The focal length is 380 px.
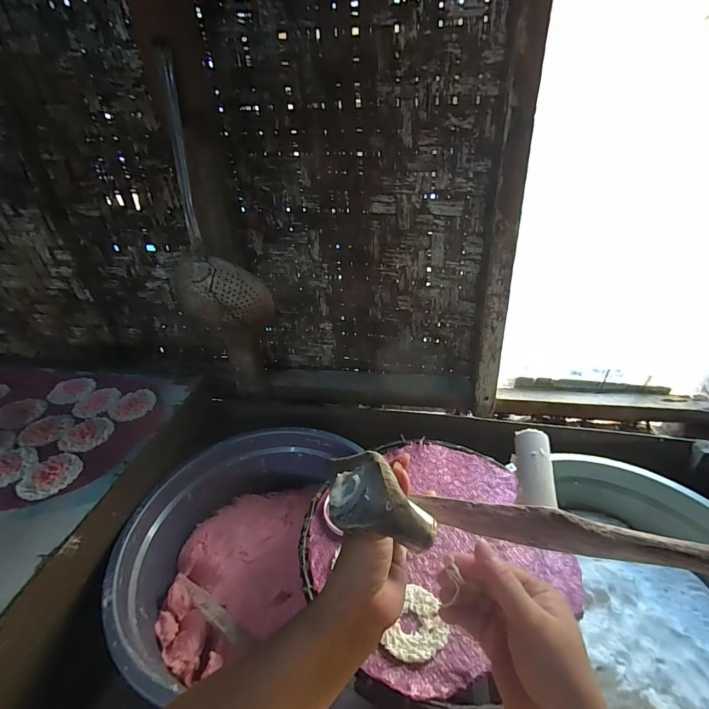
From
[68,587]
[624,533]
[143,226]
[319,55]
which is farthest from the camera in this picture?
[143,226]

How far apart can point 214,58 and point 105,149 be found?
28.7cm

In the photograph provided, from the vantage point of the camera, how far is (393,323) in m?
0.870

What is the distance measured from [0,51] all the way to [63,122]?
0.133 metres

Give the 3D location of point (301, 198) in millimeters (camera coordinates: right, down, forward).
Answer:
(-105, -309, 756)

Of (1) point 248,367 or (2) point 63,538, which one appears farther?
(1) point 248,367

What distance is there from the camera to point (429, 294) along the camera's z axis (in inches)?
31.94

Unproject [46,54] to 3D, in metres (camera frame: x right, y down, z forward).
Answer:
(-0.535, -0.522, 0.661)

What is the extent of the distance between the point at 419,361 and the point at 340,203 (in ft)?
1.300

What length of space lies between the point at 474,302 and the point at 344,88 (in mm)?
462

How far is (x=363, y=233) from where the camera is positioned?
0.780 m

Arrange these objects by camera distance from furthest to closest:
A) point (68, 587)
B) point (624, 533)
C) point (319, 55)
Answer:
1. point (319, 55)
2. point (68, 587)
3. point (624, 533)

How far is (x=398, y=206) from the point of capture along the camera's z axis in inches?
28.93

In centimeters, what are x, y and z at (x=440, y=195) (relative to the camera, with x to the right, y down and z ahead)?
(15.9, -29.5, 70.8)

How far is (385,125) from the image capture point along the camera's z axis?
67.5 cm

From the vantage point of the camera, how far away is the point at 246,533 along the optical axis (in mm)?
674

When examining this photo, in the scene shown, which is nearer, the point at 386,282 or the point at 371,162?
the point at 371,162

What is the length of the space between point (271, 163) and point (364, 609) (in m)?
0.731

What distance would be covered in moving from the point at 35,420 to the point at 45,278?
426 mm

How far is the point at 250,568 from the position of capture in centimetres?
63.1

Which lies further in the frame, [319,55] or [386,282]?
[386,282]

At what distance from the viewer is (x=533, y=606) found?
0.816 ft

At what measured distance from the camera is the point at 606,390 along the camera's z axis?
806mm
